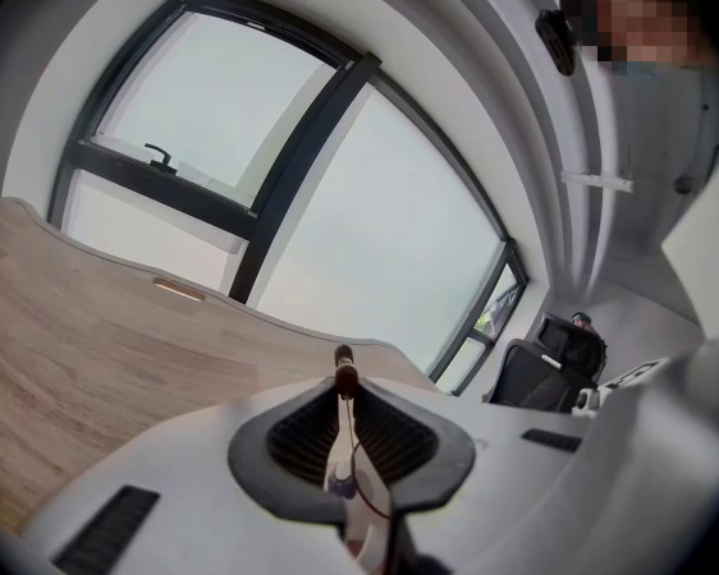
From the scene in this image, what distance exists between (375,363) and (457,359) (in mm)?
1741

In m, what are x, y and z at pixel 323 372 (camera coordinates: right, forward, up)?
(-0.067, 0.341, -0.160)

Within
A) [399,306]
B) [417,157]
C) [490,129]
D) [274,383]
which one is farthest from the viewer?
[399,306]

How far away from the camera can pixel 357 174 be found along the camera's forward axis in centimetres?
78.7

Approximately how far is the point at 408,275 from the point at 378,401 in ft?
3.582

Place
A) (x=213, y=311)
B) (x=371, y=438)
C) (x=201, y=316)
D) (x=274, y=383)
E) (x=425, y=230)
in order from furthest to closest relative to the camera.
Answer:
(x=425, y=230) > (x=213, y=311) > (x=201, y=316) > (x=274, y=383) > (x=371, y=438)

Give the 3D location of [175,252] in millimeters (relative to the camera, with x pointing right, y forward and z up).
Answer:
(-697, 548, 133)

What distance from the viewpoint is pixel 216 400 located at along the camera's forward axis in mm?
172

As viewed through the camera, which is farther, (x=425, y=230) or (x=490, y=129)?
(x=425, y=230)

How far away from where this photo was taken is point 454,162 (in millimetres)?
954

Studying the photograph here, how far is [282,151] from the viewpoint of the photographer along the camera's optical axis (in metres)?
0.552

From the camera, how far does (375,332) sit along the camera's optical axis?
1.172 m

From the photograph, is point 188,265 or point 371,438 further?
point 188,265

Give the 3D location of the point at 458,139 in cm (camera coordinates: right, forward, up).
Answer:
(54.5, 82.9, 78.3)

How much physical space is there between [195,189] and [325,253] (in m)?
0.581

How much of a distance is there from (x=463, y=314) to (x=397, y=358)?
125.5cm

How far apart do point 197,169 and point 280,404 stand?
2.828 feet

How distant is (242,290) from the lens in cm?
64.7

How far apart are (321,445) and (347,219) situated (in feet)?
2.821

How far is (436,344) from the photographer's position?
1.547 m

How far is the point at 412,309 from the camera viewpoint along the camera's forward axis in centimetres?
124.4

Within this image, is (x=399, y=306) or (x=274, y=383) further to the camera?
(x=399, y=306)

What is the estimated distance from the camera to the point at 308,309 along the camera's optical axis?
0.917 metres
